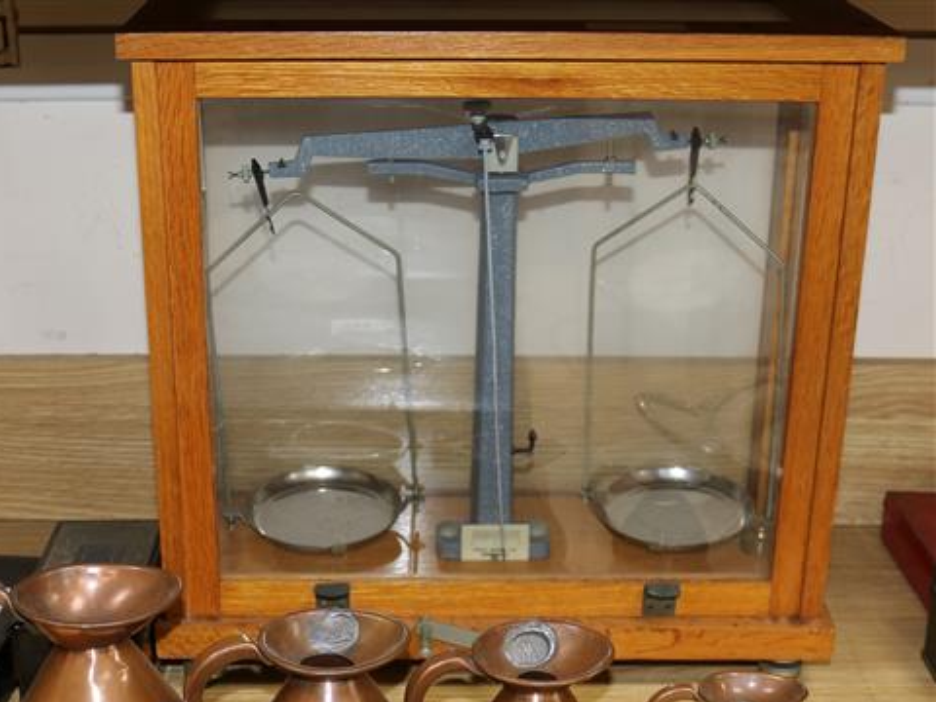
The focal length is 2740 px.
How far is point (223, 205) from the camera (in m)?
1.458
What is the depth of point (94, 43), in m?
1.688
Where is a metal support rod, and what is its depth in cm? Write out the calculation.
Location: (494, 355)
Edge pixels: (490, 523), (502, 180)
Apparent size = √((502 − 490)² + (523 − 180)²) = 343 px
Physical size ≈ 19.3 cm
Depth = focal length × physical size / apparent size = 2740 × 19.3 / 343 = 154.2 cm
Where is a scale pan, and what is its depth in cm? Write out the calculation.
Location: (671, 507)
Edge pixels: (591, 502), (749, 513)
Apparent size = √((749 − 591)² + (513 − 502)²) = 158 px
Physical size ≈ 9.0 cm
Depth = focal length × physical size / apparent size = 2740 × 9.0 / 158 = 156.1 cm
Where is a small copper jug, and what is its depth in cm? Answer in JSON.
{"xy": [82, 693], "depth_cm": 139.8}
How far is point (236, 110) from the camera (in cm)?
143.0
